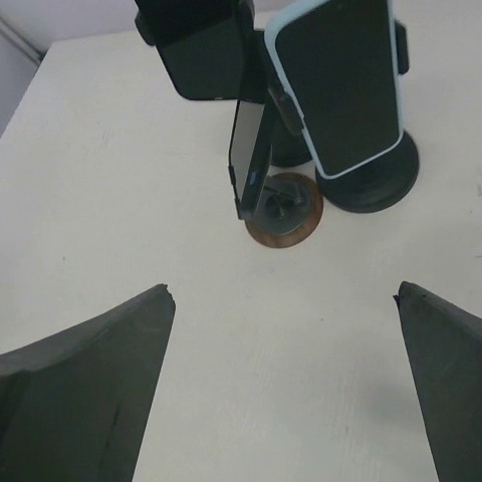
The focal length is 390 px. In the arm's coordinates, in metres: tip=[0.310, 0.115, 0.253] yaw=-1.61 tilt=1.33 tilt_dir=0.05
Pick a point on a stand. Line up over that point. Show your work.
Stand: pixel (372, 188)
Where the gripper would land: (374, 369)
Error right in the image ≈ 0.016 m
Error up in the image ≈ 0.175 m
Image right, in the arm's axes = (cos(yaw), sin(yaw)) = (cos(-1.61), sin(-1.61)) = (-0.039, -0.999)
Image up, in the arm's axes = (-sin(yaw), cos(yaw)) = (0.999, -0.039)
Move = error right * image right + error up * image up = 0.016 * (-0.039, -0.999) + 0.175 * (0.999, -0.039) = (0.174, -0.023) m
New position = tip + move = (0.310, 0.115) + (0.174, -0.023) = (0.484, 0.092) m
Length of the move = sqrt(0.174^2 + (-0.023)^2) = 0.176 m
Lined up before the move (within 0.02 m)? 0.176 >= 0.02, so no
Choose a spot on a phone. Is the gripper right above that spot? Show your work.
Phone: pixel (331, 47)
Where the gripper would land: (374, 369)
Error right in the image ≈ 0.020 m, ignoring height (the point only appears left of the landing spot because of the viewpoint)
Error up in the image ≈ 0.156 m
Image right, in the arm's axes = (cos(yaw), sin(yaw)) = (cos(-1.61), sin(-1.61)) = (-0.039, -0.999)
Image up, in the arm's axes = (-sin(yaw), cos(yaw)) = (0.999, -0.039)
Move = error right * image right + error up * image up = 0.020 * (-0.039, -0.999) + 0.156 * (0.999, -0.039) = (0.155, -0.026) m
New position = tip + move = (0.310, 0.115) + (0.155, -0.026) = (0.465, 0.089) m
Length of the move = sqrt(0.155^2 + (-0.026)^2) = 0.157 m
Lined up (within 0.02 m)? 0.157 >= 0.02, so no
